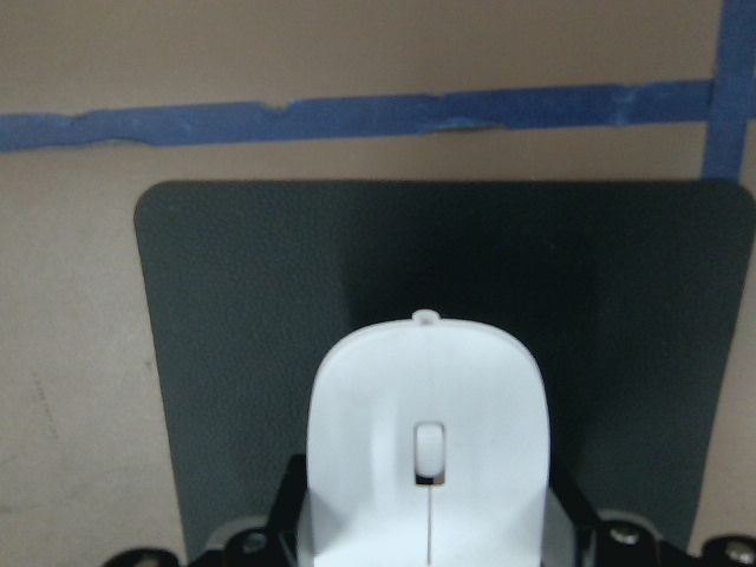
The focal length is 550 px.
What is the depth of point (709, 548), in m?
0.102
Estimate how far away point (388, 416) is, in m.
0.130
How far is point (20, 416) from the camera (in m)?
0.170
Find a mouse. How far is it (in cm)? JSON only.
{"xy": [429, 418], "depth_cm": 13.0}
